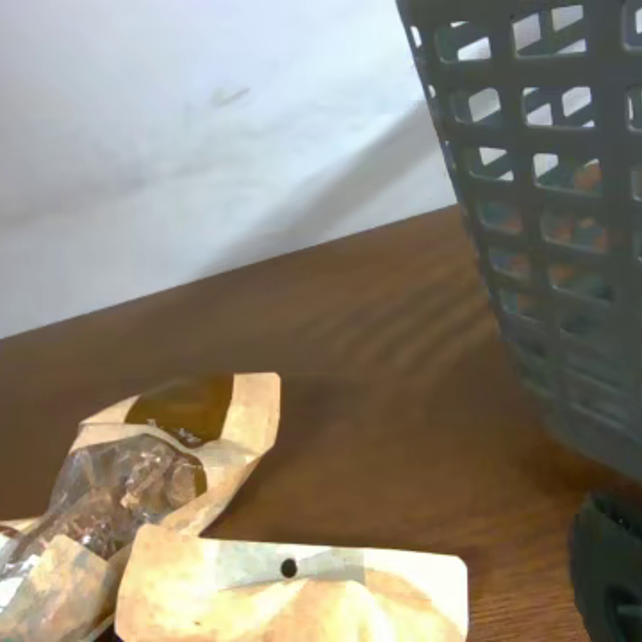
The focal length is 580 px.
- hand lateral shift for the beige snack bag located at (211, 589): left by 0.03 meters
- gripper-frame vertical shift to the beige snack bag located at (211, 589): down by 0.15 meters
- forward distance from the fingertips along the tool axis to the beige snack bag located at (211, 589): 0.11 meters
